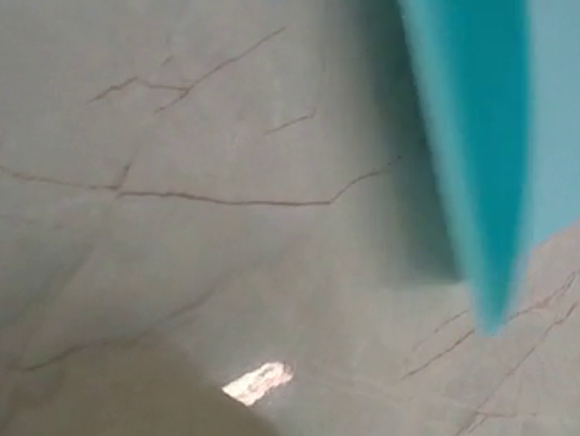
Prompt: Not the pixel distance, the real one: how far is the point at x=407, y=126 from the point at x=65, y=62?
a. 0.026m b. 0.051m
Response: b

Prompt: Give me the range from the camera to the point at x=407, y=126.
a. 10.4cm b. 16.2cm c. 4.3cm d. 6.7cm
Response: a

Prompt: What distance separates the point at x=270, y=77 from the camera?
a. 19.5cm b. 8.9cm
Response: b

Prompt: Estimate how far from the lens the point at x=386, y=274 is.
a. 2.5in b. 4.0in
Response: b

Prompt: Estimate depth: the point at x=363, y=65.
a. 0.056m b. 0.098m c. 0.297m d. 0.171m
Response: b

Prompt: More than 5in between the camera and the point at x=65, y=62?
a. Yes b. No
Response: b

